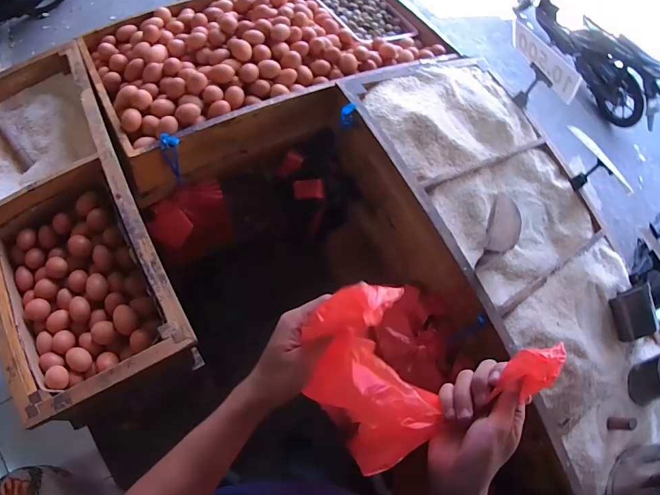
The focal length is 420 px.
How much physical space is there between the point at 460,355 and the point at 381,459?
1.628 feet

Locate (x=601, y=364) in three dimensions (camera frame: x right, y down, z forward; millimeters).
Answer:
(593, 235, 743)

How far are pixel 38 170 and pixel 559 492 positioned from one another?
1373 mm

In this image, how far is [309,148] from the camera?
3.465ft

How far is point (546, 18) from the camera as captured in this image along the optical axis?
2.722m

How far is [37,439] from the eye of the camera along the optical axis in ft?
3.794

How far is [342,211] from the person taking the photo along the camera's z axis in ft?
3.835

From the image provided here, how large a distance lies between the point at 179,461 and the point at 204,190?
70.9cm

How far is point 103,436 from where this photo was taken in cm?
110.9

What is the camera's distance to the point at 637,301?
79.7 centimetres

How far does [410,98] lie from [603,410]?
0.843 metres

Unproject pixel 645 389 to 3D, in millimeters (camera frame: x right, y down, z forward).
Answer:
(784, 322, 770)

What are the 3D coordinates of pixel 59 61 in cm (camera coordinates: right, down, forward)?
(-64.8, -47.6, 79.6)

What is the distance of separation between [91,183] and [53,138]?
0.271 meters

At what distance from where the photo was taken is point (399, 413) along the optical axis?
1.138 ft

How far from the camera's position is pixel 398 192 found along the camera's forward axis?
879mm

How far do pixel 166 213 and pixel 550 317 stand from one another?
0.861m

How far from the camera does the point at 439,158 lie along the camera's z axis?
89.7 centimetres
